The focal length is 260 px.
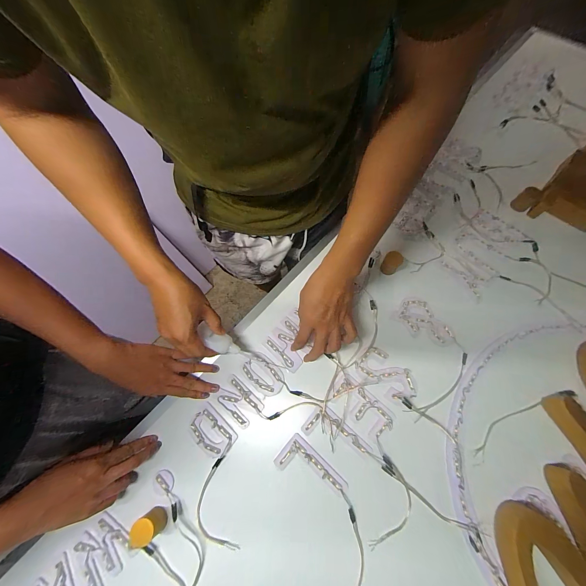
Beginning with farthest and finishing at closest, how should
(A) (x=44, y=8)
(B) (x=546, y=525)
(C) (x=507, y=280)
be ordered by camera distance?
(C) (x=507, y=280) > (B) (x=546, y=525) > (A) (x=44, y=8)

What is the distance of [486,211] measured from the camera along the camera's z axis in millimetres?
566

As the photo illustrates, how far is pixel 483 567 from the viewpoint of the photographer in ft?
1.212

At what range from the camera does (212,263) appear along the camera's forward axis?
4.633 ft

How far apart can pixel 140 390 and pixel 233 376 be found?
147 mm

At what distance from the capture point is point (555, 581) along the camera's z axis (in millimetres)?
353

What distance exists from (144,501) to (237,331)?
0.297 m

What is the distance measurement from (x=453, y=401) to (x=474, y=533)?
0.176 metres

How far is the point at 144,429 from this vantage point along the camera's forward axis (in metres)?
0.449

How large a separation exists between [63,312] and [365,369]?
46.9 centimetres

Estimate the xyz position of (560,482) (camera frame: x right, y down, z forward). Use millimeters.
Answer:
(388, 275, 382)

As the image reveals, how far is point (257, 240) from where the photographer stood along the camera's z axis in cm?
53.8

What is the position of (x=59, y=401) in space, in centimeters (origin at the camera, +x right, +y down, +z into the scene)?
(-33.7, 15.6, 38.0)

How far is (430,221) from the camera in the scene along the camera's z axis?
22.34 inches

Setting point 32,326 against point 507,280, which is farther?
point 507,280

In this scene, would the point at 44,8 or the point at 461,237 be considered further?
the point at 461,237

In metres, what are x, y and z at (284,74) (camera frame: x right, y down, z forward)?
(-0.008, -0.194, 0.234)

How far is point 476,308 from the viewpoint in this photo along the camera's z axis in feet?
1.625

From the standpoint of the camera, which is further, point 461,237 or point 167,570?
point 461,237

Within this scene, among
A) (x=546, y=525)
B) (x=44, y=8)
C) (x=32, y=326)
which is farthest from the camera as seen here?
(x=546, y=525)

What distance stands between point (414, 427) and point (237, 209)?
1.564 feet

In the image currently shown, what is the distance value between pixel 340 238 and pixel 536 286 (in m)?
0.426

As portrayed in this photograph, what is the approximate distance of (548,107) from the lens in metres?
0.660
